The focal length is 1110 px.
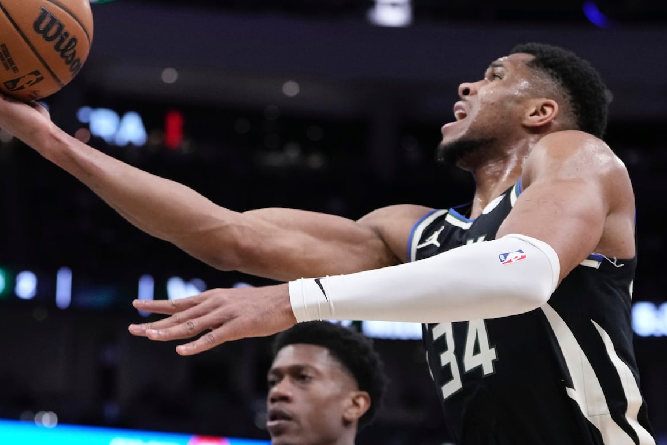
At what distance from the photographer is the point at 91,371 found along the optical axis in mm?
22366

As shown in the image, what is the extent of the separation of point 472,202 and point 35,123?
51.9 inches

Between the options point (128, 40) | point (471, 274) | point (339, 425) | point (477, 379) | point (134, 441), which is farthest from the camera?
point (128, 40)

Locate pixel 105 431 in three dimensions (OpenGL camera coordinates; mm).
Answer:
(-3365, -3085, -16373)

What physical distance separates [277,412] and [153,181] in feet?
5.28

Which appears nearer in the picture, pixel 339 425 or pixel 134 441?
pixel 339 425

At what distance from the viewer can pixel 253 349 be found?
22141mm

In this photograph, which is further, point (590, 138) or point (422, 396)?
point (422, 396)

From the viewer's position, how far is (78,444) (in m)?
16.3

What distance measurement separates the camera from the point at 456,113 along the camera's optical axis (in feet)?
11.2

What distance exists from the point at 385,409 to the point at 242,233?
1803 cm

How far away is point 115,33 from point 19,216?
3568 millimetres

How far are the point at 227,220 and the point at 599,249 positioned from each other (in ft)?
3.65

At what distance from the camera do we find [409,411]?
20409 mm

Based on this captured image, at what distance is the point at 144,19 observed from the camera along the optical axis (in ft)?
64.0

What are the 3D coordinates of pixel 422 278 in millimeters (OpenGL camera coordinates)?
(193, -123, -2412)

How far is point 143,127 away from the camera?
22639mm

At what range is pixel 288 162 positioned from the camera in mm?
20096

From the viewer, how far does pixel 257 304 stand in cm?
244

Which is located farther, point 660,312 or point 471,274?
point 660,312

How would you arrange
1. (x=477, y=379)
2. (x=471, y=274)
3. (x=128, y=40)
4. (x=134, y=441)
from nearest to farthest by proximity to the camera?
(x=471, y=274)
(x=477, y=379)
(x=134, y=441)
(x=128, y=40)

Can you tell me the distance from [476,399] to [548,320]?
29 cm

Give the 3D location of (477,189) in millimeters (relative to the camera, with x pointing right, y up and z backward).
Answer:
(453, 104, -3469)
